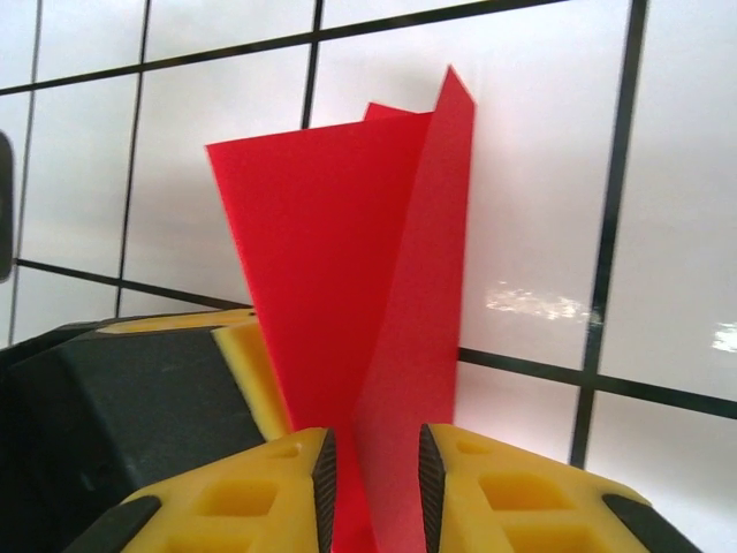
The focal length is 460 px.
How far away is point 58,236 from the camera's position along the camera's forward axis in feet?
0.787

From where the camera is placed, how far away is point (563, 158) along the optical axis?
0.390 ft

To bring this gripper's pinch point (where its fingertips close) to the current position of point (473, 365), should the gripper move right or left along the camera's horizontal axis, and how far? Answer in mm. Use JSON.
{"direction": "right", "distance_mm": 28}

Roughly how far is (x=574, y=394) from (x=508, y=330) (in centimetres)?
2.3

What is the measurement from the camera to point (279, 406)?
117 millimetres

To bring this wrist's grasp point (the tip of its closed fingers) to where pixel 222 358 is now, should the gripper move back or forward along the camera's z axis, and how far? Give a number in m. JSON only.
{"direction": "forward", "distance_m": 0.019}

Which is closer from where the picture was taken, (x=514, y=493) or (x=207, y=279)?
(x=514, y=493)

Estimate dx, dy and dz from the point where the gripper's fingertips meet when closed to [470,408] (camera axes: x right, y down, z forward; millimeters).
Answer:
(27, 2, 36)

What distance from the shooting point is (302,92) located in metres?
0.162

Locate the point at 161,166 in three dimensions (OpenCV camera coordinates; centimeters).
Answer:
(-9.1, -5.1, 19.9)

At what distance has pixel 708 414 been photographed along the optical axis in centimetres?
10.3

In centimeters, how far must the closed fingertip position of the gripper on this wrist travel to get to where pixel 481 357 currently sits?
4.8

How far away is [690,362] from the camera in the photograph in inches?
4.12

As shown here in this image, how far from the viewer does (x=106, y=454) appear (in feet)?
0.356

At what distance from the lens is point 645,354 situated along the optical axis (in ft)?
0.357

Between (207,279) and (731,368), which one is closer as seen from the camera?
(731,368)

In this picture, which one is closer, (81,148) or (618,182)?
(618,182)

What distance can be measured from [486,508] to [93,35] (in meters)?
0.276

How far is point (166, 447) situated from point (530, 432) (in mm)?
93

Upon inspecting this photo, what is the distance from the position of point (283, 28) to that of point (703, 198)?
0.477ft

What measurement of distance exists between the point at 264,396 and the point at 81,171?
187 millimetres

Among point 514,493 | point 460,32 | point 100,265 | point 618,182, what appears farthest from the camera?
point 100,265

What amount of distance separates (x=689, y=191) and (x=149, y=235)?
198mm

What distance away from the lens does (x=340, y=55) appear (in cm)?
15.4

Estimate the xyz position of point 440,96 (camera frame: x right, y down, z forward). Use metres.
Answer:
(0.020, -0.050, 0.123)

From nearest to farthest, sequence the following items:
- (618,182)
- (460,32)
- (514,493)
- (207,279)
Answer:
(514,493) < (618,182) < (460,32) < (207,279)

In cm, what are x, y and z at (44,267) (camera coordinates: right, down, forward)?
(-17.7, -0.7, 24.6)
